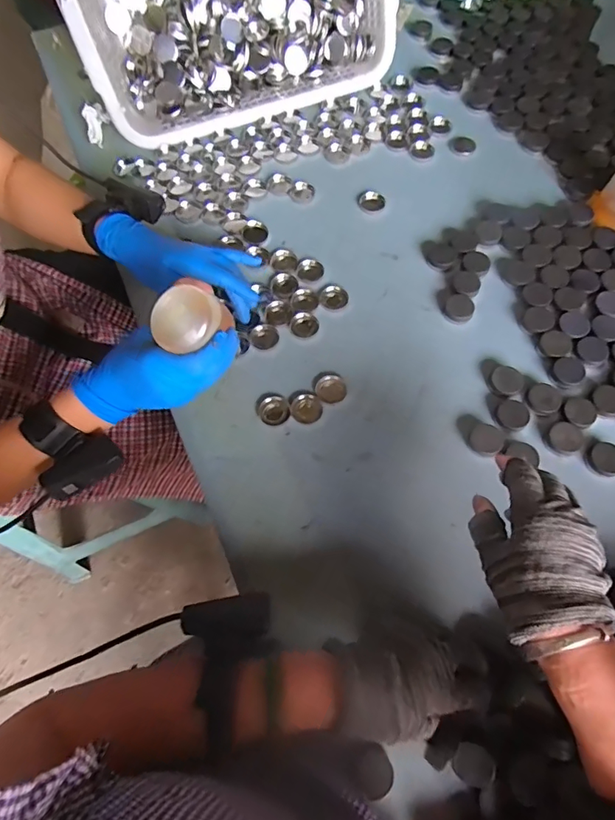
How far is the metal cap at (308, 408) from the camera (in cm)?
50.3
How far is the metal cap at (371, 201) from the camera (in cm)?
61.6
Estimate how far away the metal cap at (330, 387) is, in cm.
50.9
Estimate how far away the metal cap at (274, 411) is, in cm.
50.3
